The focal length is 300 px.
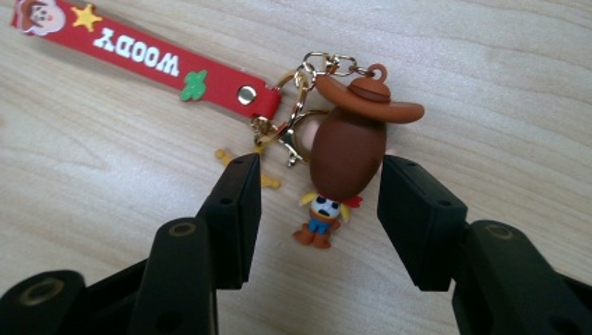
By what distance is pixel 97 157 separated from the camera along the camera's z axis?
0.439ft

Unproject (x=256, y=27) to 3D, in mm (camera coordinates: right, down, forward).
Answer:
(-17, -59, 128)

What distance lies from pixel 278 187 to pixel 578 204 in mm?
132

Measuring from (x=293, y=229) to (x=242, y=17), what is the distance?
0.094 meters

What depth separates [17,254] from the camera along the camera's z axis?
0.452 feet

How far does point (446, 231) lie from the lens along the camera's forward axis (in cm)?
7.1

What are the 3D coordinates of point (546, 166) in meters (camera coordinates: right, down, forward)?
(0.109, 0.000, 0.131)

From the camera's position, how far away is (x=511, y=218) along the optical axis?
133mm

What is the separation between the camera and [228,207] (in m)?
0.071

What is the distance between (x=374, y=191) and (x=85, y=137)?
0.426 feet

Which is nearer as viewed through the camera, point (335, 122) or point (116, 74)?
point (335, 122)

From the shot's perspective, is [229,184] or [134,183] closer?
[229,184]

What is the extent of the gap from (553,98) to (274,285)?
0.146 meters

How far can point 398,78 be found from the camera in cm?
12.9

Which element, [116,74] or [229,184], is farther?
[116,74]

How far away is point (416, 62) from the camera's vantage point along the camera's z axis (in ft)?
0.422

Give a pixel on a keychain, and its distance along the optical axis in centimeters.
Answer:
[210,77], 12.5 centimeters

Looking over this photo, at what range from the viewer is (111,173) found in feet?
0.441
